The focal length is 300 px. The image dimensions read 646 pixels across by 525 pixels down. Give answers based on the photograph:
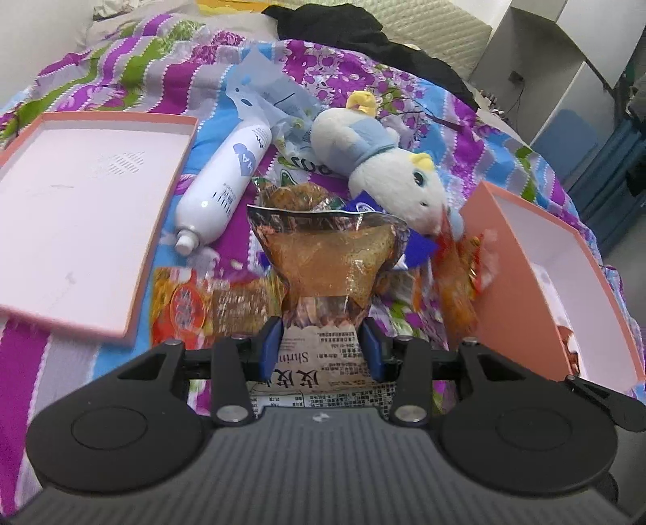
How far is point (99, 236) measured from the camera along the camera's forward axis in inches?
10.24

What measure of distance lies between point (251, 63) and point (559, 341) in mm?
516

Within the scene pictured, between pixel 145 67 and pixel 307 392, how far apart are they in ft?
2.080

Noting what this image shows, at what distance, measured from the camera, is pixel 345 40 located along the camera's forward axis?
2.206 feet

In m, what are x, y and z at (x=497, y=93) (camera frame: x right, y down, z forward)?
(1.259, -1.152, 1.676)

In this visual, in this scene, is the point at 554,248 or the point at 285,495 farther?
the point at 554,248

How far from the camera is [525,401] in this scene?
55 millimetres

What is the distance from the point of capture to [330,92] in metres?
0.499

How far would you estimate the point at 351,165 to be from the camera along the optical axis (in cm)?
39.1

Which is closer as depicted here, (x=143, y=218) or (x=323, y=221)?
(x=323, y=221)

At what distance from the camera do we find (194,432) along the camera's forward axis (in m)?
0.050

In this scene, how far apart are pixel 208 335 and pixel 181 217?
117mm

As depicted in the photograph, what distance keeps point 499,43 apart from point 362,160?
78.64 inches

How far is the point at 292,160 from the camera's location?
0.446 metres

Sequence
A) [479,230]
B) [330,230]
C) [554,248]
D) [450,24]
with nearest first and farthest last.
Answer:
[330,230] < [479,230] < [554,248] < [450,24]

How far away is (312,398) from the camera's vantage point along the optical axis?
11.8cm

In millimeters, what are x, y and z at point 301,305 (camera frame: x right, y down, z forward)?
(-10, 25, 142)
